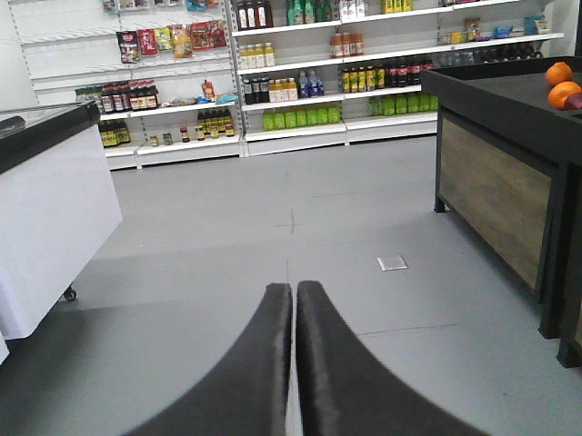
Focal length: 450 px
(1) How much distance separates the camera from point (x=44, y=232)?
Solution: That's 133 centimeters.
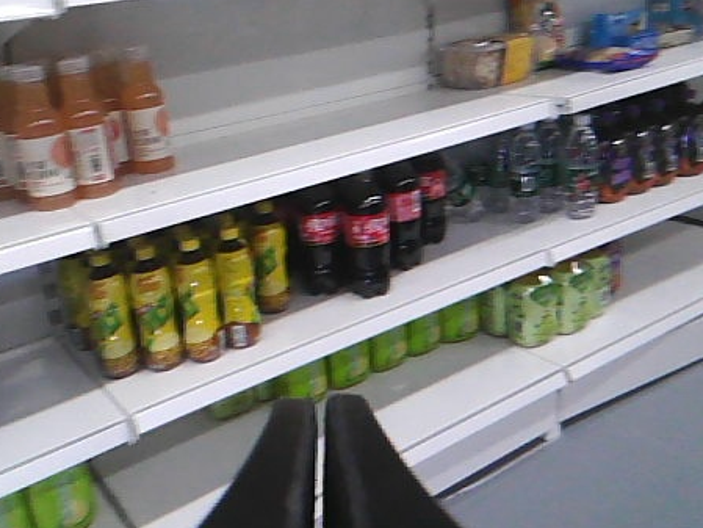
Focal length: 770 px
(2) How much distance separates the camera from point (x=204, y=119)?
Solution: That's 140 centimeters.
